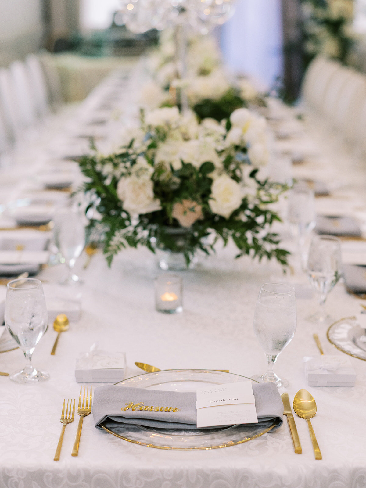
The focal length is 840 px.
* **camera depth of the stemmed wine glass at (x=274, y=325):** 1.50 m
* **the gray linen napkin at (x=171, y=400) distance from lens:** 1.46 m
* **point (x=95, y=226) range from camera:** 2.07 m
* **distance from camera to the glass of water at (x=26, y=323):** 1.52 m
* **camera proximity point (x=215, y=328) vs the glass charger plate at (x=186, y=434):** the glass charger plate at (x=186, y=434)
